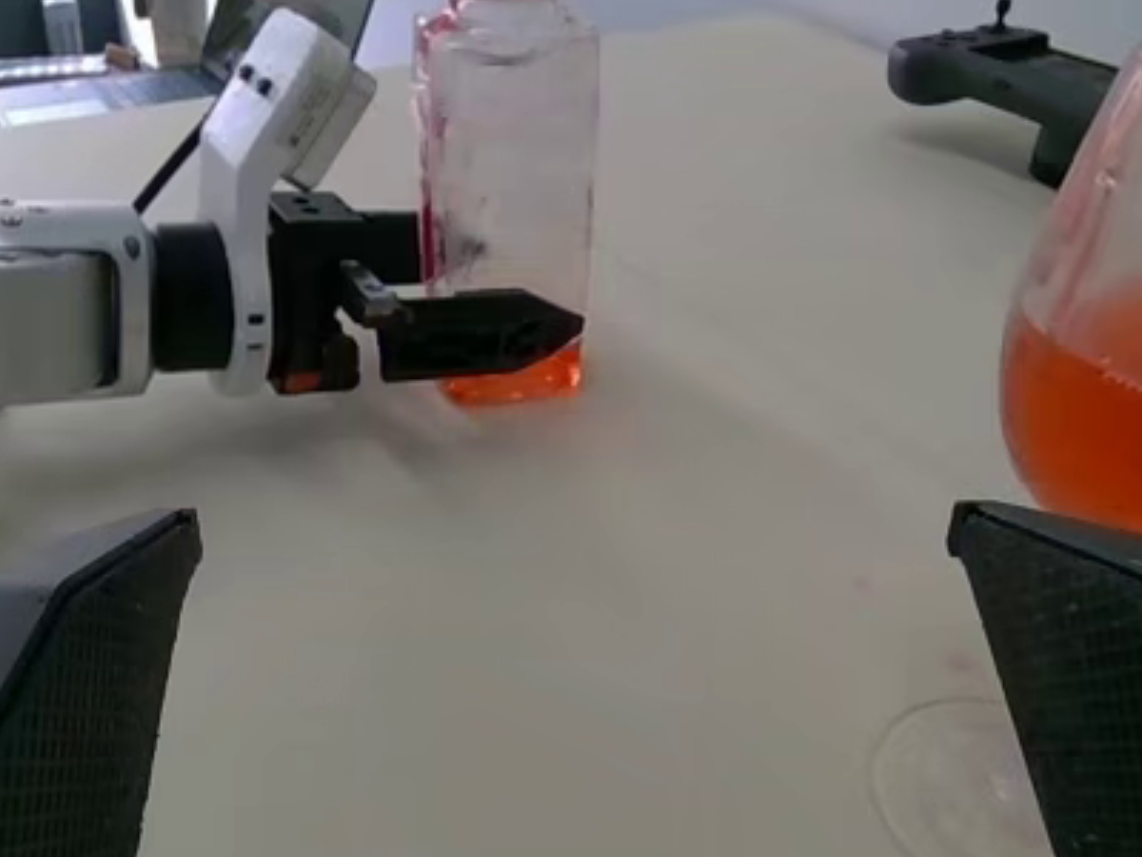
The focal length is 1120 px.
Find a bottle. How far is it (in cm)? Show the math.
Location: (509, 64)
Edge pixels: (421, 119), (595, 119)
Span in pixels = 595 - 421 = 174 px
Actual span ≈ 5.9 cm
Distance from the camera = focal length × actual span / span in pixels = 1120 × 5.9 / 174 = 38.0 cm
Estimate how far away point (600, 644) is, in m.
0.30
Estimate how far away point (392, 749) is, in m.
0.27
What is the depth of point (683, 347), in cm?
44.7
